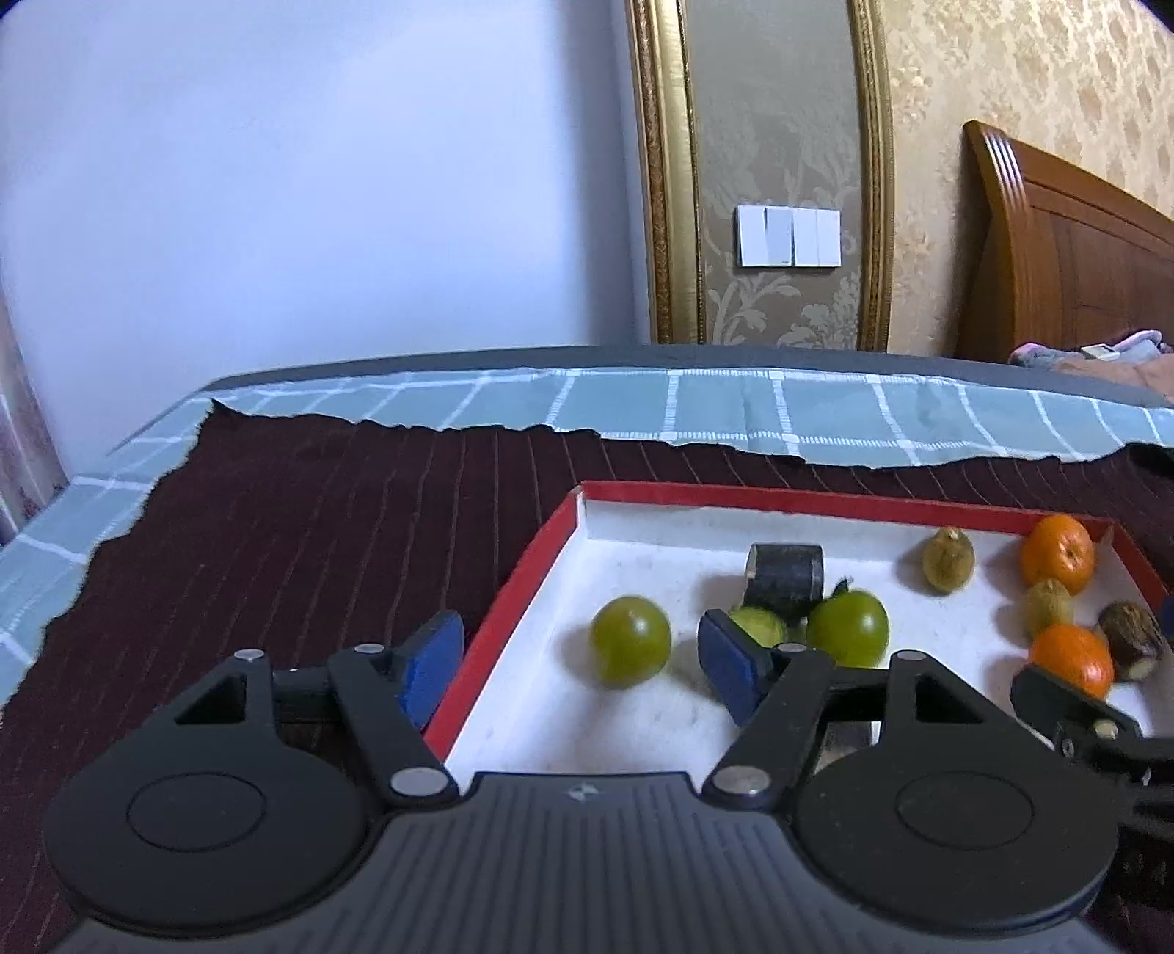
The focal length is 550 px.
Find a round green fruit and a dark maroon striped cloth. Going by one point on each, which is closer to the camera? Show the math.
Round green fruit: pixel (632, 641), depth ~ 19.3 cm
Dark maroon striped cloth: pixel (331, 529), depth ~ 31.8 cm
Compare the depths: 19.3 < 31.8
Answer: round green fruit
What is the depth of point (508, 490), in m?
0.337
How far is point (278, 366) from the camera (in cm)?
81.2
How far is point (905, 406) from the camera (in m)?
0.400
